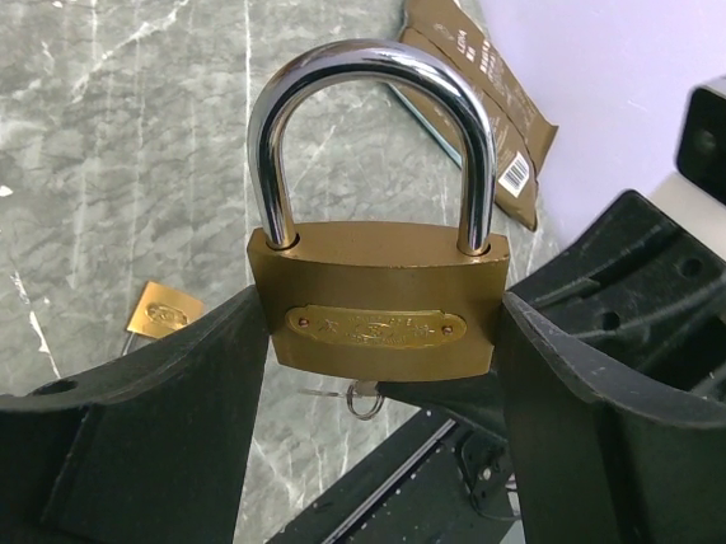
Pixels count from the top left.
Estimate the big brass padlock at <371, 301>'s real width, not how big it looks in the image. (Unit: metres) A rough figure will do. 0.05 metres
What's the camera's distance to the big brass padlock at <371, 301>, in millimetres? 129 millimetres
